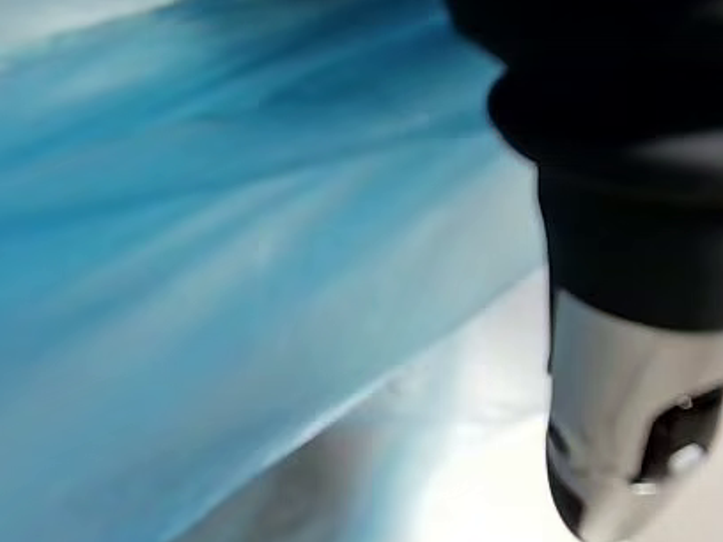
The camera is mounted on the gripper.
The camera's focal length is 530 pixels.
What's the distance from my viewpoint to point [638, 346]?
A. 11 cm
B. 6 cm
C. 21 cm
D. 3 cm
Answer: A
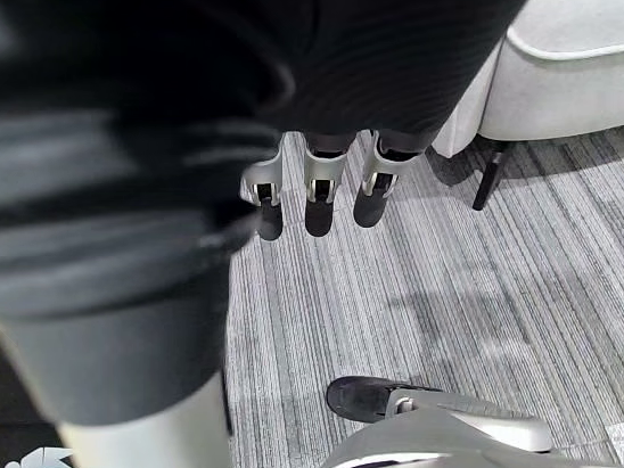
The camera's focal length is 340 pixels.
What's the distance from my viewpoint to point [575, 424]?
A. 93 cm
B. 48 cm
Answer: B
